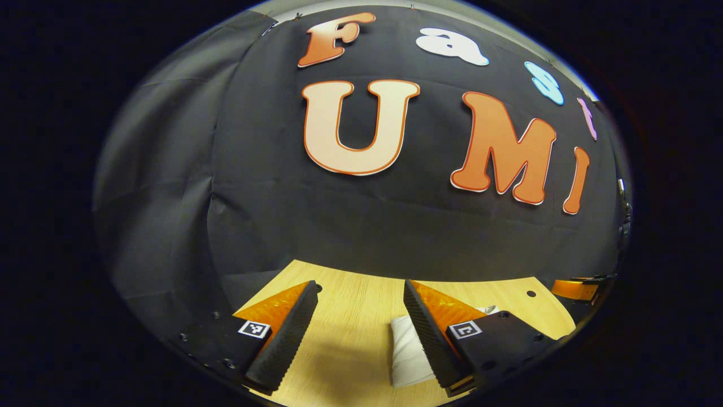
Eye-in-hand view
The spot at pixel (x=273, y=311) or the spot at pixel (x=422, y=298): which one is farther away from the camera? The spot at pixel (x=422, y=298)
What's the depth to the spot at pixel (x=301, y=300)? About 100 millimeters
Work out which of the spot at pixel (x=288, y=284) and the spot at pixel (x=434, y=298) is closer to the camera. The spot at pixel (x=434, y=298)
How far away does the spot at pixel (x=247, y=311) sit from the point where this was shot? About 77 millimeters
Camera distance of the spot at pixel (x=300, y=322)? About 86 millimeters
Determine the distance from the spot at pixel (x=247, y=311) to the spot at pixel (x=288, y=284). About 294 millimeters
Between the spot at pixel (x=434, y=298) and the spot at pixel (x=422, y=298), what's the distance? About 8 millimeters
